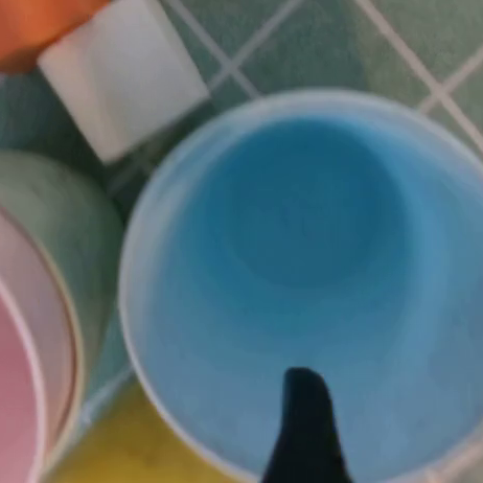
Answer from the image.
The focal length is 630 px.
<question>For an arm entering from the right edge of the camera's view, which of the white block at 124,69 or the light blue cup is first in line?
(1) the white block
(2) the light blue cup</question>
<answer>(2)</answer>
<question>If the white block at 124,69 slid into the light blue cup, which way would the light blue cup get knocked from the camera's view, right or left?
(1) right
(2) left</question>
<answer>(1)</answer>
